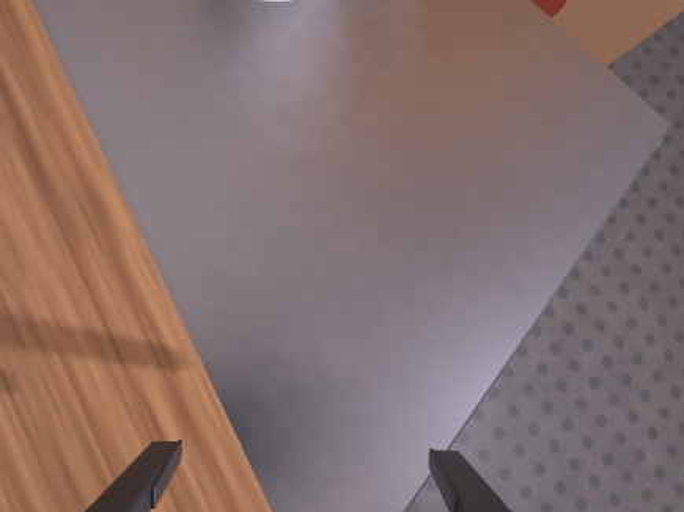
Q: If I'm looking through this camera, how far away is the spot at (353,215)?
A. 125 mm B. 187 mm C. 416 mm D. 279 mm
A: B
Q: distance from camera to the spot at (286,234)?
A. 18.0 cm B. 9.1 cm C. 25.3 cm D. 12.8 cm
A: A
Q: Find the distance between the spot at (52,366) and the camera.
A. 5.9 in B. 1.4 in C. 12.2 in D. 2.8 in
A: A
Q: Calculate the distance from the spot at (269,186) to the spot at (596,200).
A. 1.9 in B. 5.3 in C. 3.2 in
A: B
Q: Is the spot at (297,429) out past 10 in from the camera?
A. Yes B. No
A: B
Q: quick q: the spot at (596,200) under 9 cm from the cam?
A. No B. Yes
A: A
